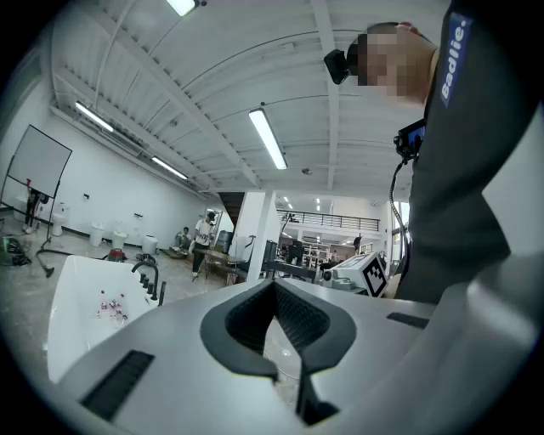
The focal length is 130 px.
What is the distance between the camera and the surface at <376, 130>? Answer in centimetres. 136.5 cm, roughly.
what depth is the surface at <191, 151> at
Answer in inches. Looks like 110.2 in.
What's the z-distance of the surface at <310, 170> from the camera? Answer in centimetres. I'd say 220.5 cm.
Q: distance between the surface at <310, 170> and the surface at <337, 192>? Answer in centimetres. I'd say 122.4 cm.
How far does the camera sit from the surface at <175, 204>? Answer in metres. Approximately 4.507 m.
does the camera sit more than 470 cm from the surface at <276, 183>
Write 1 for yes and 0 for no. 0
